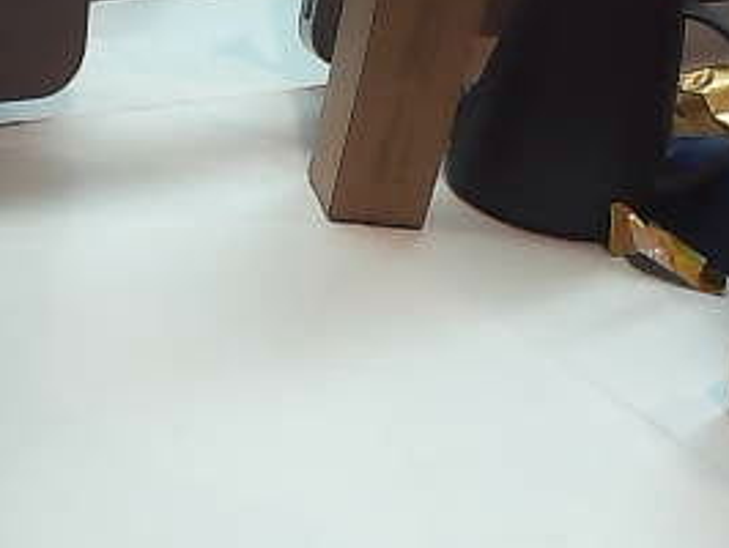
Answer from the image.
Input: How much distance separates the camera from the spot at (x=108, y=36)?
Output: Around 1.048 metres.
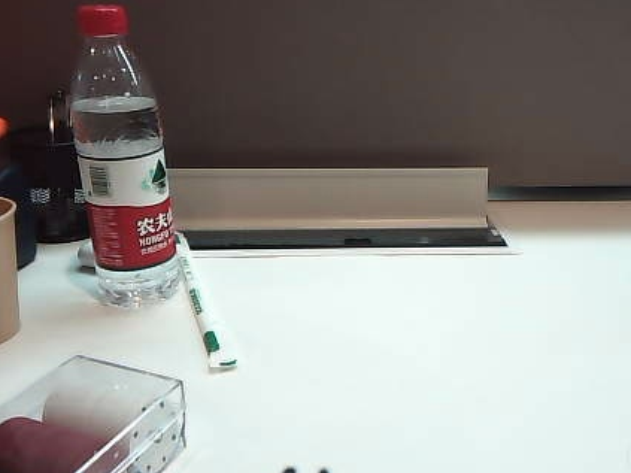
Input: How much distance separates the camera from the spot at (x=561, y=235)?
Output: Around 0.685 metres.
